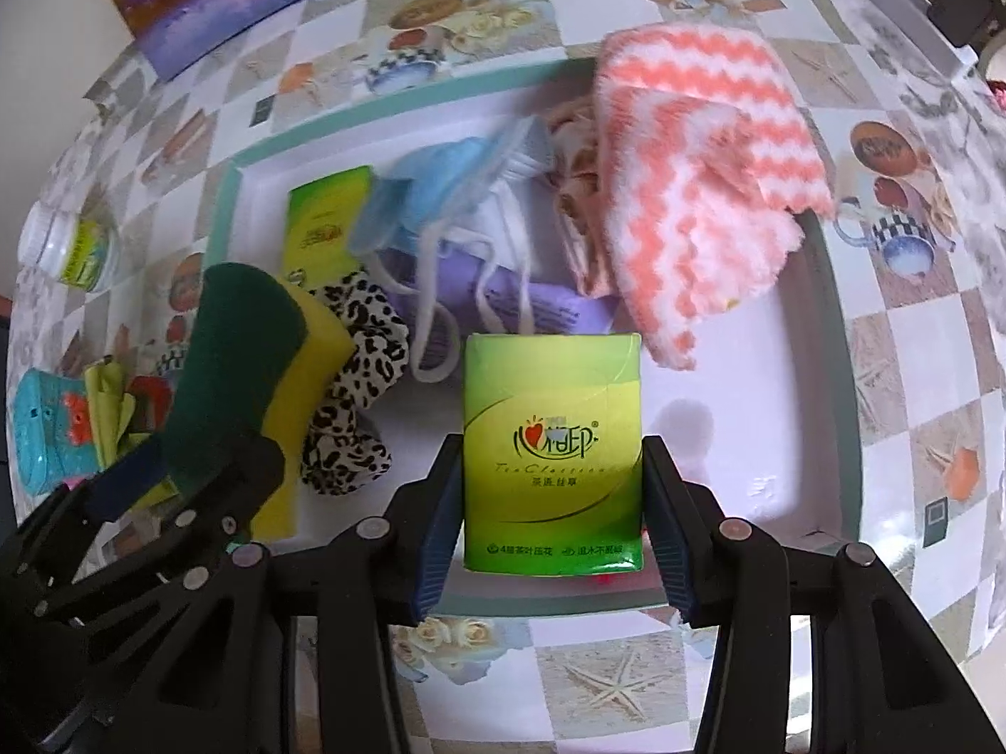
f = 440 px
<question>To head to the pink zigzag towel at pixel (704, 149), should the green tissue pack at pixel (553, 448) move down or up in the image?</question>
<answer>up</answer>
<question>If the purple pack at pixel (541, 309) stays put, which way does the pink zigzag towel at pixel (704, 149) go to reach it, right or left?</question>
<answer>left</answer>
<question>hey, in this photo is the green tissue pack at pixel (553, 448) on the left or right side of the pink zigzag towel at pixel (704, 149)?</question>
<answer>left</answer>
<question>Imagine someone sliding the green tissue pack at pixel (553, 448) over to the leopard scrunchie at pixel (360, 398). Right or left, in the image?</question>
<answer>left</answer>
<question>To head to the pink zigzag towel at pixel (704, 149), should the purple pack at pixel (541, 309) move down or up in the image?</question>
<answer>up</answer>
